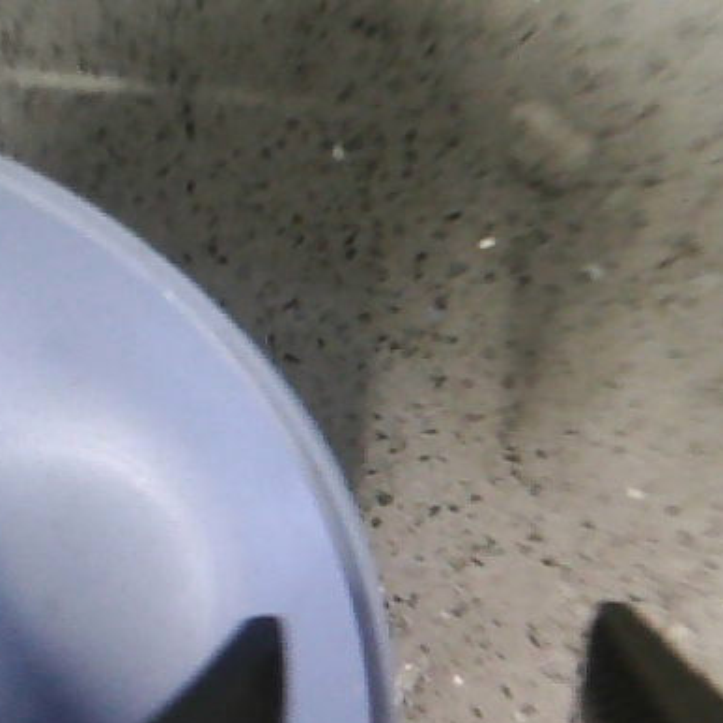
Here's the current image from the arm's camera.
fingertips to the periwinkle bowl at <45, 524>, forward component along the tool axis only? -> I'd say 57 mm.
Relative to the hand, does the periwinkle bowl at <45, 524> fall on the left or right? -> Left, no doubt.
